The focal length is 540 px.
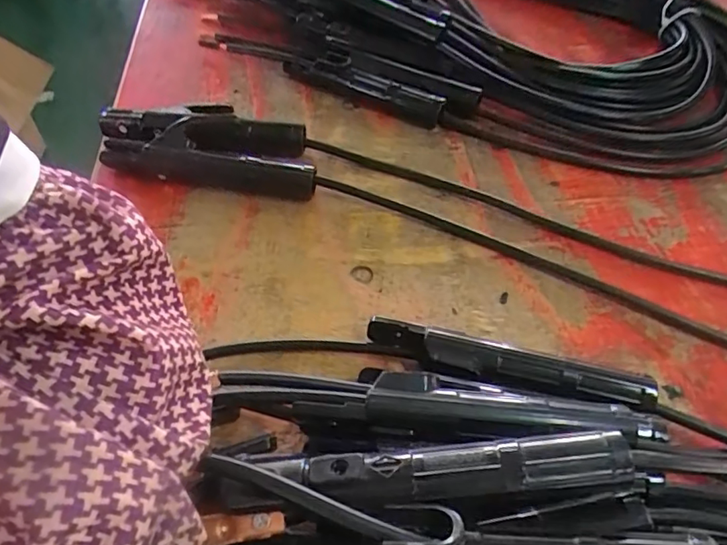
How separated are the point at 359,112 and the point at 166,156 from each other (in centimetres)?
21.8

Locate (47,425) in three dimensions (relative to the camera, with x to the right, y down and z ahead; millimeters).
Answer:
(-110, 53, 187)

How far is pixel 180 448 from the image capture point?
0.229m

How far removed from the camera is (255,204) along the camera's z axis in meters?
0.490

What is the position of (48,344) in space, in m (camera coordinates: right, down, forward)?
(-0.130, 0.030, 0.221)

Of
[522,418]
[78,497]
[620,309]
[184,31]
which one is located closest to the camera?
[78,497]

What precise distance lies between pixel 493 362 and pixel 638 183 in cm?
29.3

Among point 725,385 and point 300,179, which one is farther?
point 300,179

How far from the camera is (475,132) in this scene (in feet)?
1.915

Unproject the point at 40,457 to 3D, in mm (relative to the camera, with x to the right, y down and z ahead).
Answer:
(-110, 63, 183)

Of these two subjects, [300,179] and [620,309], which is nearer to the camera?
[620,309]

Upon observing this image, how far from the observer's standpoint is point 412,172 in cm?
50.8

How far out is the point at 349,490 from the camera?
0.249 m

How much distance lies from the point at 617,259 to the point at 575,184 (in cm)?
9.9

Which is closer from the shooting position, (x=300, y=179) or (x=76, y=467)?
(x=76, y=467)

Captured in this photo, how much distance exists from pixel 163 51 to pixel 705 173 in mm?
645

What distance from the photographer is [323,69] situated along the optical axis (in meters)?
0.608

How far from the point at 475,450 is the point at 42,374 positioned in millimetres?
192

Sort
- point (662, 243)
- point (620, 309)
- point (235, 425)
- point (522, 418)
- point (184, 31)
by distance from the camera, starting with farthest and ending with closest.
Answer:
point (184, 31) > point (662, 243) > point (620, 309) > point (235, 425) > point (522, 418)

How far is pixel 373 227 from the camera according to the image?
0.469 m

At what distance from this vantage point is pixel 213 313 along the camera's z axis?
410 mm

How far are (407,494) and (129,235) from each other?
0.577 feet

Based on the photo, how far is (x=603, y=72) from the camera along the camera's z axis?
2.006ft
